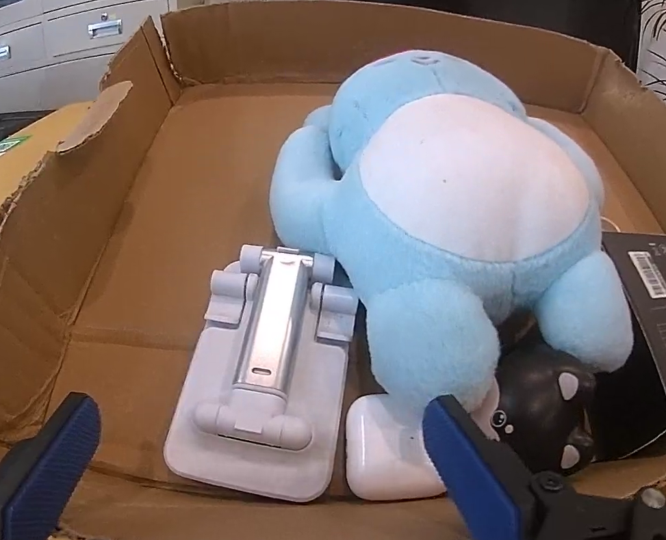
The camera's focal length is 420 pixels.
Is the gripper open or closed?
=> It is open.
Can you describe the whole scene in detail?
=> A shallow cardboard box with torn edges holds a pale blue plush toy with a white belly, lying on its back, next to a white and silver folding stand. Near the front are a glossy white case and a small black figure with pointed ears, with a black box carrying a barcode label on the right. Two blue-padded gripper fingers reach in from the bottom corners, and white drawers are visible in the background.
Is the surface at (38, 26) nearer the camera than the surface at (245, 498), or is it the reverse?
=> surface at (245, 498)
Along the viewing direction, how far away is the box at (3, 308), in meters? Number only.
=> 0.128
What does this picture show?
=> It shows a gripper's view into an open cardboard box containing a plush toy, a folding stand and a few other small items.
